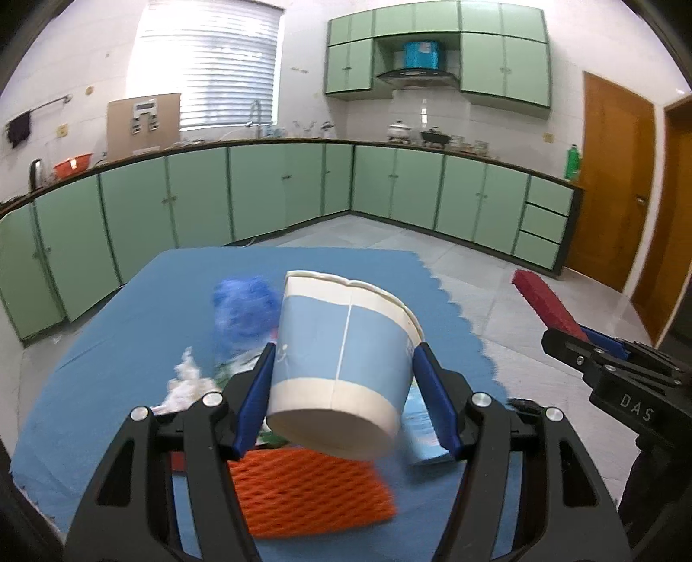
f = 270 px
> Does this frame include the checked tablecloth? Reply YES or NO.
NO
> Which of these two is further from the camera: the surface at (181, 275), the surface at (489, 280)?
the surface at (489, 280)
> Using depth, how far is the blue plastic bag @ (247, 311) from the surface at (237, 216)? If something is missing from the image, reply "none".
66.0 inches
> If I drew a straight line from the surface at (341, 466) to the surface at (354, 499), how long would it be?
1.0 inches
